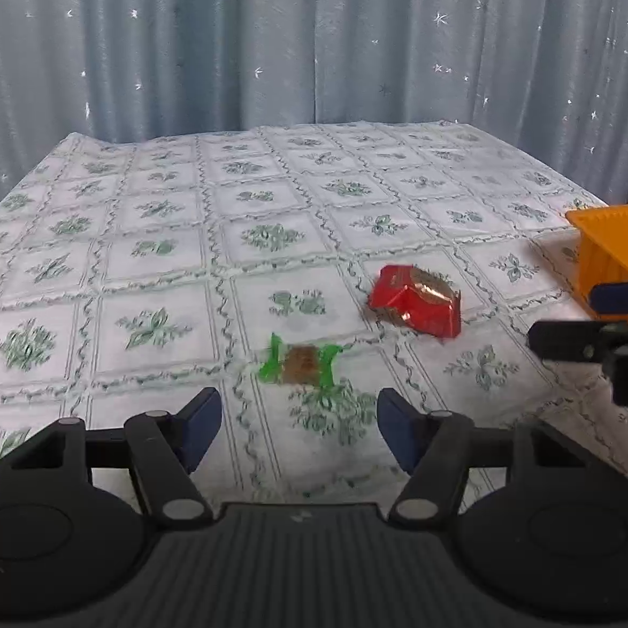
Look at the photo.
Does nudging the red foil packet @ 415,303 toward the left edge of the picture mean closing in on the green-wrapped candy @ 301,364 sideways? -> yes
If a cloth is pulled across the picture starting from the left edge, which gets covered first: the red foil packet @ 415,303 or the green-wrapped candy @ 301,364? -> the green-wrapped candy
